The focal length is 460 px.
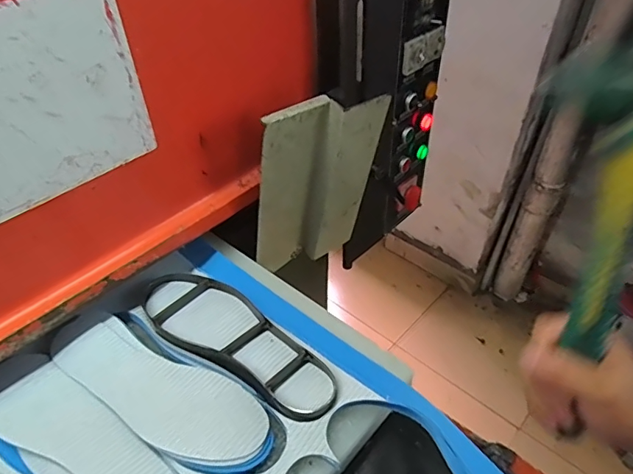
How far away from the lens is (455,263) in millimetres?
1932

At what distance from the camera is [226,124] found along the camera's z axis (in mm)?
565

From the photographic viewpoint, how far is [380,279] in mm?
2006

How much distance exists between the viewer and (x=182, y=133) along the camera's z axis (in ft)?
1.742

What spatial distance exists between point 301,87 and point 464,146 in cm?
111.8

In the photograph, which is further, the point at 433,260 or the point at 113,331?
the point at 433,260

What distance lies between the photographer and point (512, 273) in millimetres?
1851

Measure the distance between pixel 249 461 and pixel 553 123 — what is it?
138.1 cm

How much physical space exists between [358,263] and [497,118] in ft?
2.735

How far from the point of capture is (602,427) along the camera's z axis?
0.332m

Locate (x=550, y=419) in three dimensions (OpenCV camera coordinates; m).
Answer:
(0.188, 0.146, 0.370)

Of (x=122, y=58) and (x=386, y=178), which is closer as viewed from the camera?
(x=122, y=58)

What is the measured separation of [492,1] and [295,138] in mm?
1004

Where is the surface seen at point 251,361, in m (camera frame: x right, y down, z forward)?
(-0.072, 0.138, 0.510)

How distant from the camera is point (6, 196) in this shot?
1.361ft

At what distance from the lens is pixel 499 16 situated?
127.3cm

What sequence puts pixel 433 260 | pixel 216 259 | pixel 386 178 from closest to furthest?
1. pixel 216 259
2. pixel 386 178
3. pixel 433 260

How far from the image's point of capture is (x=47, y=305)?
473mm

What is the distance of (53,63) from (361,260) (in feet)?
5.653

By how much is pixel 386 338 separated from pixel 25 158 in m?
1.591

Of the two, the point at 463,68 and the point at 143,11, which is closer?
the point at 143,11

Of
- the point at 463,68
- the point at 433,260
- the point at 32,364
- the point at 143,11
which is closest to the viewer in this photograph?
the point at 143,11

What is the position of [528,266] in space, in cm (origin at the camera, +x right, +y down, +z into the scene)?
(83.0, 11.4, 181.2)
